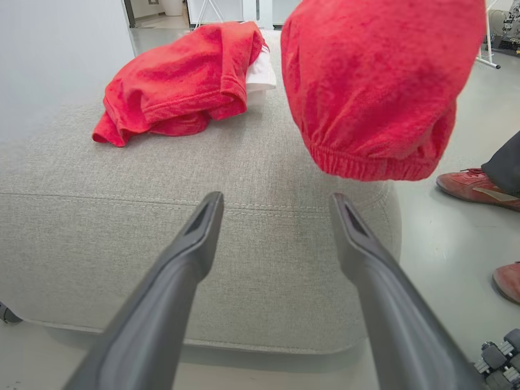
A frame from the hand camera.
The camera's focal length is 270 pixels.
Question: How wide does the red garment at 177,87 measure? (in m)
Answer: I'd say 0.109 meters.

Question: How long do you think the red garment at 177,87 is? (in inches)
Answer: My estimate is 7.9 inches.

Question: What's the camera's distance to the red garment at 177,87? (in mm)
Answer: About 282 millimeters.

